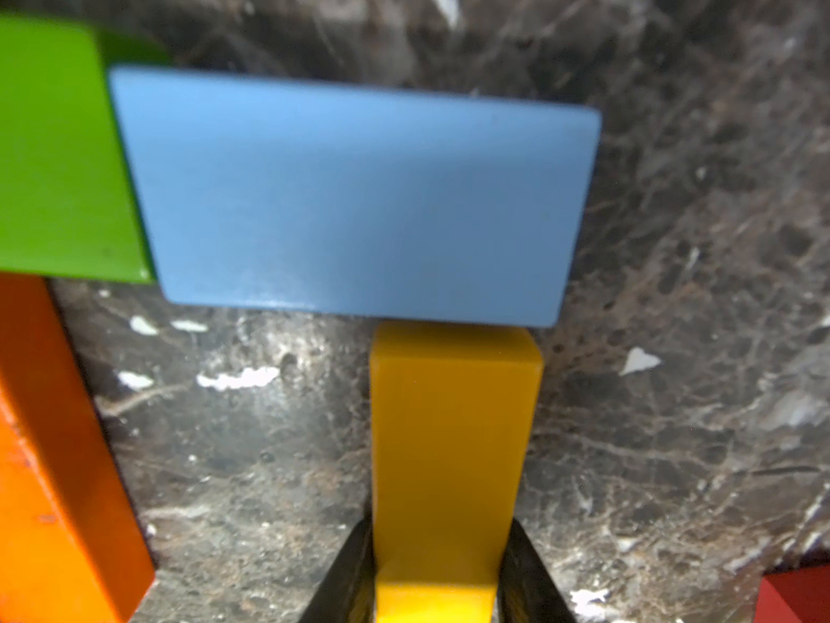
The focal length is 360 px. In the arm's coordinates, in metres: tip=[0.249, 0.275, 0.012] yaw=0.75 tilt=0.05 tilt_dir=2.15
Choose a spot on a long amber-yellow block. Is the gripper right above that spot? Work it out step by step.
Long amber-yellow block: pixel (450, 443)
Going straight down, the gripper lands at: (435, 530)
Error right in the image ~ 0.002 m
Error up in the image ~ 0.039 m
Image right, in the arm's axes = (cos(yaw), sin(yaw)) = (cos(0.75), sin(0.75)) = (0.732, 0.682)
Image up, in the arm's axes = (-sin(yaw), cos(yaw)) = (-0.682, 0.732)
Move = error right * image right + error up * image up = 0.002 * (0.732, 0.682) + 0.039 * (-0.682, 0.732) = (-0.025, 0.030) m
Target = tip + move = (0.249, 0.275) + (-0.025, 0.030) = (0.224, 0.305) m
Length of the move = sqrt((-0.025)**2 + 0.030**2) = 0.039 m
Lined up (within 0.02 m)? 0.039 >= 0.02, so no
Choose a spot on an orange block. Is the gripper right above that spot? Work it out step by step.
Orange block: pixel (21, 452)
Going straight down, the gripper lands at: (435, 530)
Error right in the image ~ -0.078 m
Error up in the image ~ 0.037 m
Image right, in the arm's axes = (cos(yaw), sin(yaw)) = (cos(0.75), sin(0.75)) = (0.732, 0.682)
Image up, in the arm's axes = (-sin(yaw), cos(yaw)) = (-0.682, 0.732)
Move = error right * image right + error up * image up = -0.078 * (0.732, 0.682) + 0.037 * (-0.682, 0.732) = (-0.082, -0.026) m
Target = tip + move = (0.249, 0.275) + (-0.082, -0.026) = (0.167, 0.249) m
Length of the move = sqrt((-0.082)**2 + (-0.026)**2) = 0.086 m
Lined up (within 0.02 m)? 0.086 >= 0.02, so no
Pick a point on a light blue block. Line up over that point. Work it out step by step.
Light blue block: pixel (358, 199)
Going straight down, the gripper lands at: (435, 530)
Error right in the image ~ -0.011 m
Error up in the image ~ 0.079 m
Image right, in the arm's axes = (cos(yaw), sin(yaw)) = (cos(0.75), sin(0.75)) = (0.732, 0.682)
Image up, in the arm's axes = (-sin(yaw), cos(yaw)) = (-0.682, 0.732)
Move = error right * image right + error up * image up = -0.011 * (0.732, 0.682) + 0.079 * (-0.682, 0.732) = (-0.062, 0.050) m
Target = tip + move = (0.249, 0.275) + (-0.062, 0.050) = (0.187, 0.325) m
Length of the move = sqrt((-0.062)**2 + 0.050**2) = 0.080 m
Lined up before the move (within 0.02 m)? 0.080 >= 0.02, so no
